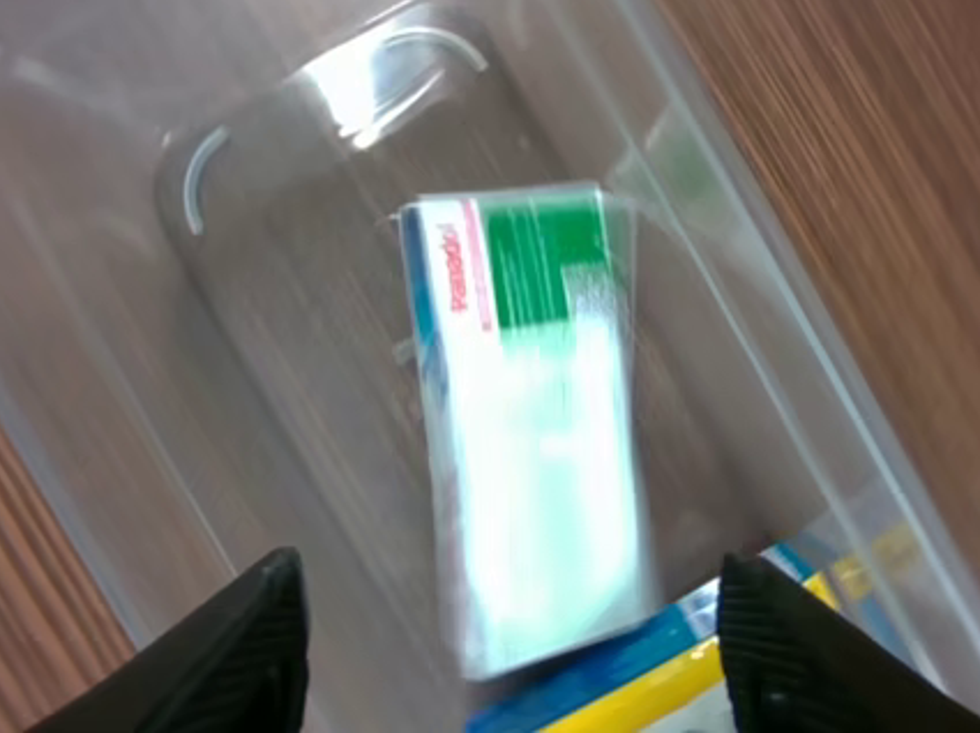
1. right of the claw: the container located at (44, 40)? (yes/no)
no
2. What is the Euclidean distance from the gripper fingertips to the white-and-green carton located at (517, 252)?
~12.0cm
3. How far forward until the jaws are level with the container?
~16.3cm
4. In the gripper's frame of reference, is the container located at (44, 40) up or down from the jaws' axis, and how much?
5.4cm up
